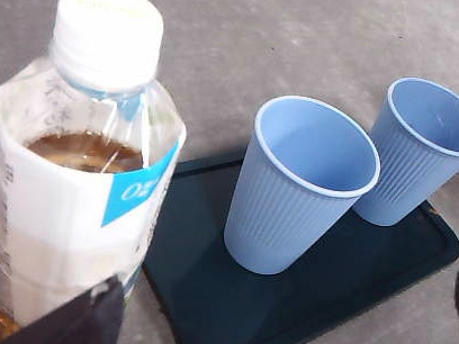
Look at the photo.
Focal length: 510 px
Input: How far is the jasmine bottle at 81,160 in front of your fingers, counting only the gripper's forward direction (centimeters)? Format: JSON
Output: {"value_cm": 4.7}
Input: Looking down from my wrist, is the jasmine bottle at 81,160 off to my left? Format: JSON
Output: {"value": true}
